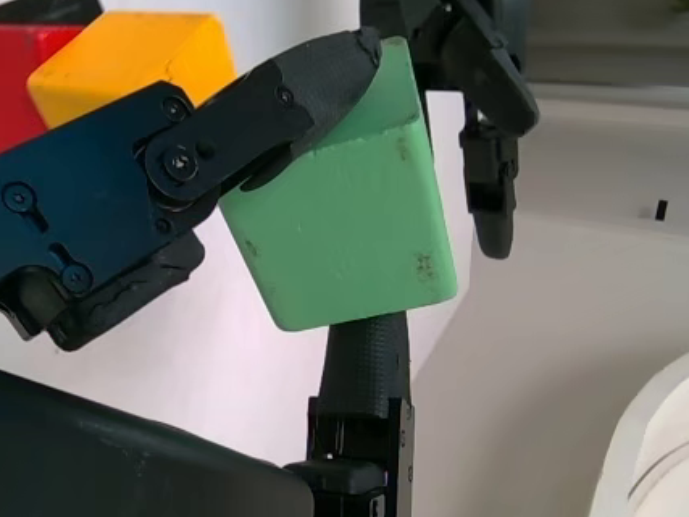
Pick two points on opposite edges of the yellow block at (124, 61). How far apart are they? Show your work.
Actual span ≈ 6.4 cm
Edges: (29, 77), (227, 46)
Span in pixels = √((227 - 29)² + (77 - 46)²) = 200 px
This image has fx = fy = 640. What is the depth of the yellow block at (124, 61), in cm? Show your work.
Distance from the camera = focal length · actual span / span in pixels = 640 · 6.4 / 200 = 20.5 cm
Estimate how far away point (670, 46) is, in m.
1.381
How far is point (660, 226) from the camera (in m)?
1.115
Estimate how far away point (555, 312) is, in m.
1.056
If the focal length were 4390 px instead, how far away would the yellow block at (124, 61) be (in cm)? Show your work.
Distance from the camera = focal length · actual span / span in pixels = 4390 · 6.4 / 200 = 140.5 cm
